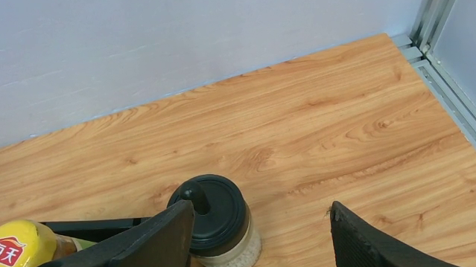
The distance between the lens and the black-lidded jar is 24 cm.
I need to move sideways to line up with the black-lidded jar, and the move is 3 cm left.
